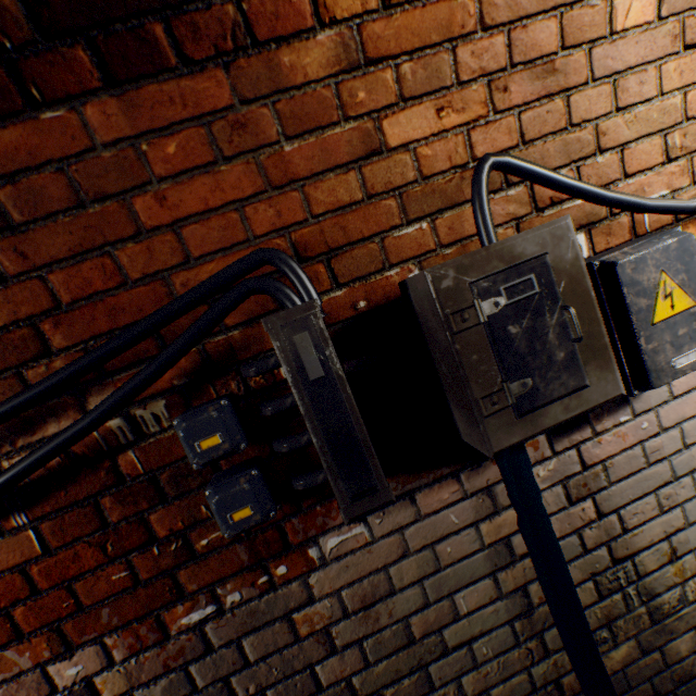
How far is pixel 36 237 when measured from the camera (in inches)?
30.7

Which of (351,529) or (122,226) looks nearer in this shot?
(122,226)

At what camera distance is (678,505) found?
1.21m

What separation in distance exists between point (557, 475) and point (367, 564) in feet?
2.20

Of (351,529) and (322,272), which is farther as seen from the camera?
(351,529)

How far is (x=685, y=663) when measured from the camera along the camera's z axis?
1257mm

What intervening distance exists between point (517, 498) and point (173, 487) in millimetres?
973

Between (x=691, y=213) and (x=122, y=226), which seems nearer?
(x=122, y=226)

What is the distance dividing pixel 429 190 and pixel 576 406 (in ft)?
2.18

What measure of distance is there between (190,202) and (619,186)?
1.22m

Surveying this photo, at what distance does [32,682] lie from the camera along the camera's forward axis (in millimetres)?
932

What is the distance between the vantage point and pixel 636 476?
118 centimetres

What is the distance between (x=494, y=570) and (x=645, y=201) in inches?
47.1

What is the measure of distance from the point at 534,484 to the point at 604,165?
0.96 metres

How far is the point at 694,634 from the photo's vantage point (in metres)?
1.25

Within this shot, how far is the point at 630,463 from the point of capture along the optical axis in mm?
1168

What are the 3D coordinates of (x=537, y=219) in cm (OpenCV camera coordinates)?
(56, -38, 102)

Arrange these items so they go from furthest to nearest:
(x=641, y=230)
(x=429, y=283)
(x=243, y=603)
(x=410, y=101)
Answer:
1. (x=641, y=230)
2. (x=243, y=603)
3. (x=410, y=101)
4. (x=429, y=283)

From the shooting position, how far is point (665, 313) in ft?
3.08

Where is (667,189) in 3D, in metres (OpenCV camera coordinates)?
(0.99, -0.49, 1.08)

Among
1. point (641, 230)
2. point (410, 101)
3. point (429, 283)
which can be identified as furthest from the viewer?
point (641, 230)

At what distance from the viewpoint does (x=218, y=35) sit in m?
0.74

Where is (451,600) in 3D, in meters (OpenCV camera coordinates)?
(0.33, 0.80, 1.10)
